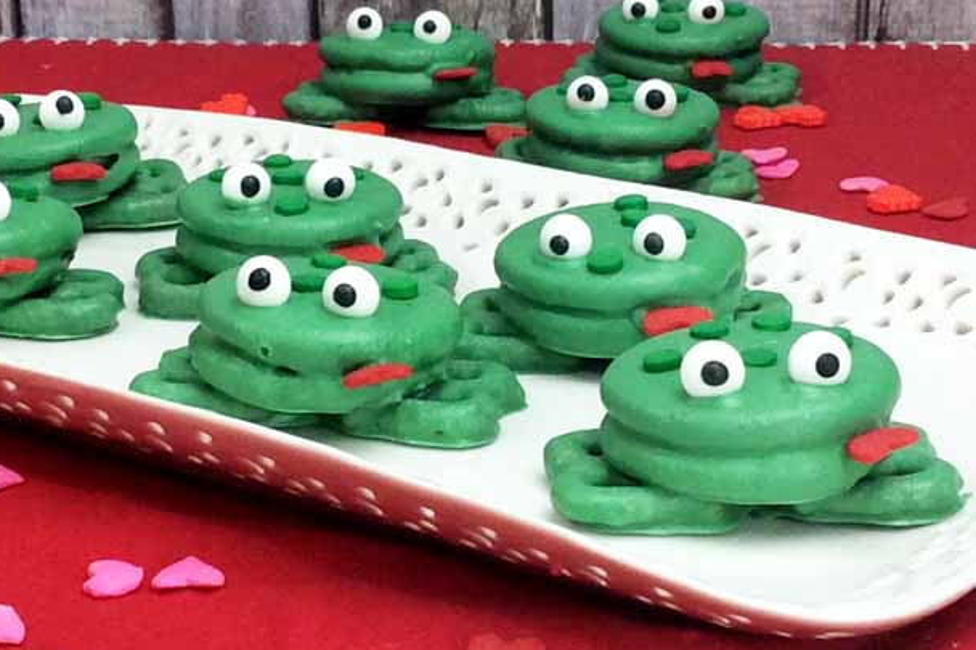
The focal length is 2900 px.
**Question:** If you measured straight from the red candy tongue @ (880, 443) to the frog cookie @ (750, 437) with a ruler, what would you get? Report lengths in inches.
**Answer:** Estimated: 0.9 in.

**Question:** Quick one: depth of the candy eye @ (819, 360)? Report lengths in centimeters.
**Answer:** The depth is 49.6 cm.

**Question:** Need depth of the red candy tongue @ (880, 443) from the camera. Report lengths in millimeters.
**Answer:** Its depth is about 492 mm.

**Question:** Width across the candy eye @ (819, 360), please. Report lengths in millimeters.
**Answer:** My estimate is 10 mm.

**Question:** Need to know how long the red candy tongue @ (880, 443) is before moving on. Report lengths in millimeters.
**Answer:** It's 12 mm long.

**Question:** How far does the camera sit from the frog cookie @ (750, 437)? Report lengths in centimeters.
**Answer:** I'd say 49.3 cm.

